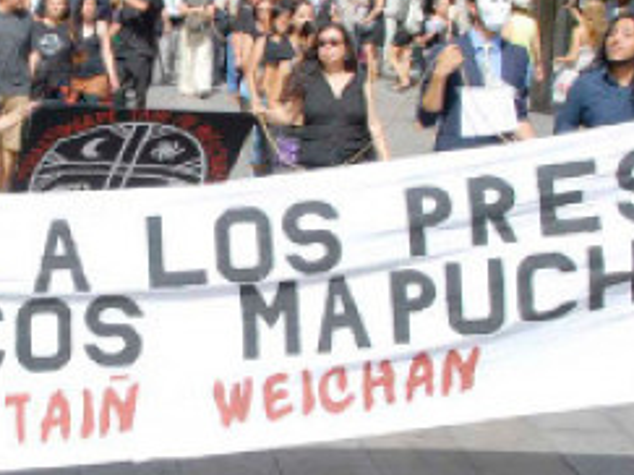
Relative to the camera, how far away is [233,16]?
66.8 feet

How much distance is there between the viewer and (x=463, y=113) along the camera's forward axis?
761 cm

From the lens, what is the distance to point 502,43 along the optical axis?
317 inches

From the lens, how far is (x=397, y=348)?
5.02 meters

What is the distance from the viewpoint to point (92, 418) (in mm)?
4771

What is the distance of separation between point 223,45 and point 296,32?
31.0 ft

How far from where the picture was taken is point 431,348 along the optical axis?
5.05 meters

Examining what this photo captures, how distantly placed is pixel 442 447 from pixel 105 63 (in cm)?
720

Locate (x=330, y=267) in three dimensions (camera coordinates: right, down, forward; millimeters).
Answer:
(37, 94, 4954)

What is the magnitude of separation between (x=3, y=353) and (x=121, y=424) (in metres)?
0.42

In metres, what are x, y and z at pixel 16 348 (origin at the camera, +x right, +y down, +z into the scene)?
(-0.91, 0.34, 4.71)

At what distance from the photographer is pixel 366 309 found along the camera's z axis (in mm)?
4991

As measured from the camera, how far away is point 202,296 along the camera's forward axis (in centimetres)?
486

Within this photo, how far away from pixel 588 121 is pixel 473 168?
7.69ft

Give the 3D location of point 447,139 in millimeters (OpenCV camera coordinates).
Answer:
(630, -482, 7856)

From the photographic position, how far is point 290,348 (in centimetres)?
493
